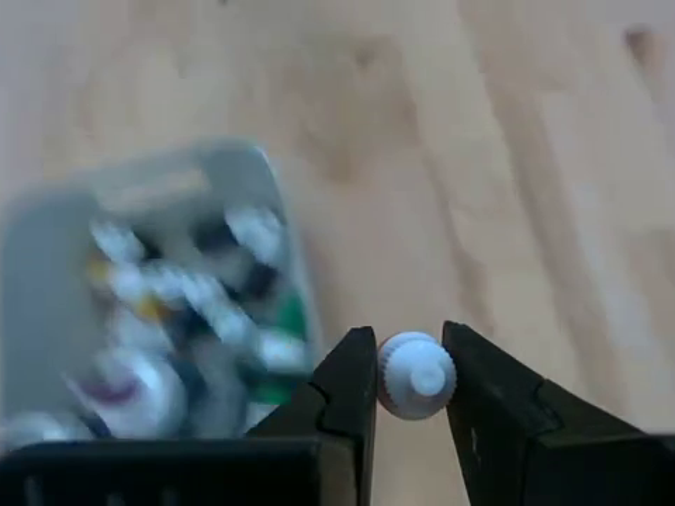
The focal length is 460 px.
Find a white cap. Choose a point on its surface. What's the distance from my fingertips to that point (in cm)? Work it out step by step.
Where the fingertips would meet: at (404, 338), depth ≈ 11.0 cm
White cap: at (415, 375), depth ≈ 8.7 cm
Forward = object depth − fingertip depth = 8.7 − 11.0 = -2.3 cm
Right of the fingertips ≈ 0.0 cm
Down from the fingertips ≈ 0.3 cm
Total distance = √(forward² + right² + down²) = √((-2.3)² + 0.0² + 0.3²) = 2.3 cm
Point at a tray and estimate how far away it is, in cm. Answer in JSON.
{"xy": [37, 283], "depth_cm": 22.3}
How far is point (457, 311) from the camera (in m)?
0.253
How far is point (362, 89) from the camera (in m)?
0.296
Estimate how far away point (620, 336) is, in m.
0.241
